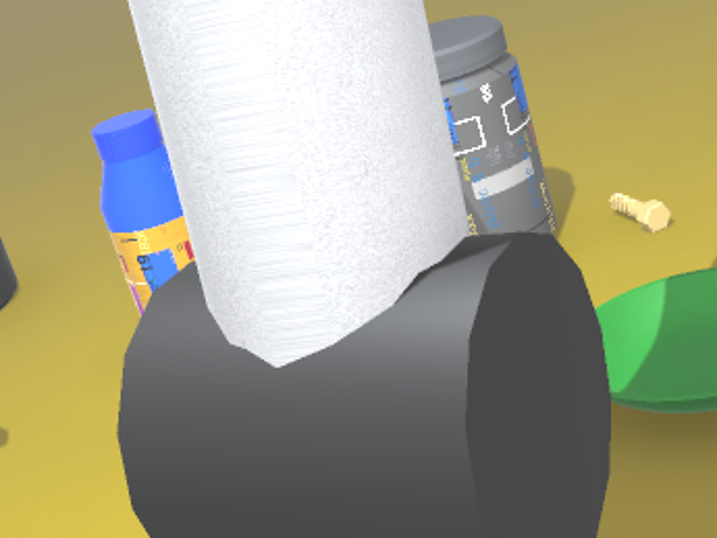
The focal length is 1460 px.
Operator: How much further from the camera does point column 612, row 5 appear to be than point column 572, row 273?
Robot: 775 mm
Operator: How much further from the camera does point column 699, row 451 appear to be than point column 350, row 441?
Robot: 198 mm
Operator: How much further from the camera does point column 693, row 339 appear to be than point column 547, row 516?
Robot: 247 mm
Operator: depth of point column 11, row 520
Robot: 576 mm
